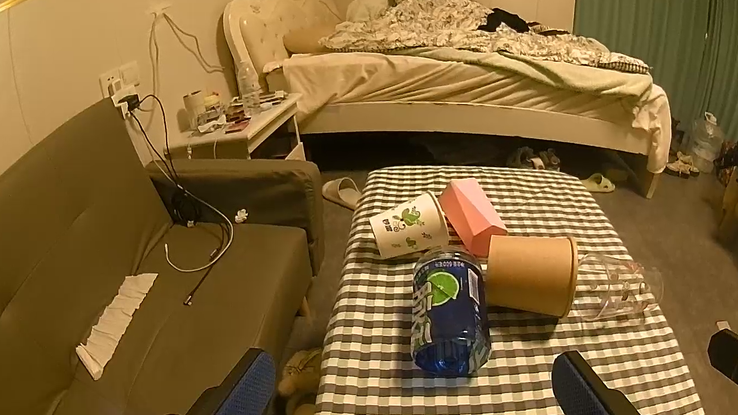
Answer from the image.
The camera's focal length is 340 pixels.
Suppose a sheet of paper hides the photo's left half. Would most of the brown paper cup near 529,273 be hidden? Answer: no
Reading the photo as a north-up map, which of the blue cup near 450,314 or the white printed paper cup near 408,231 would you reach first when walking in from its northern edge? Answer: the white printed paper cup
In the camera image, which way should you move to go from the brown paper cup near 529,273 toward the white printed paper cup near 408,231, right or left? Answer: left
